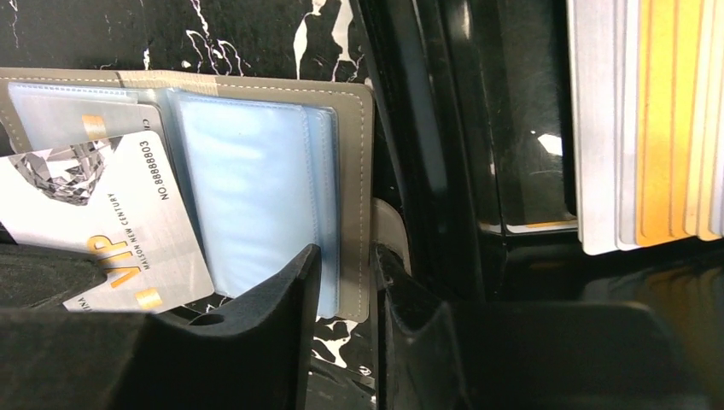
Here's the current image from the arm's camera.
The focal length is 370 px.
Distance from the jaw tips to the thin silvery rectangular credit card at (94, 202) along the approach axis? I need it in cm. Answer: 0.6 centimeters forward.
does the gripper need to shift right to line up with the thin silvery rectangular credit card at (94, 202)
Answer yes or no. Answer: No
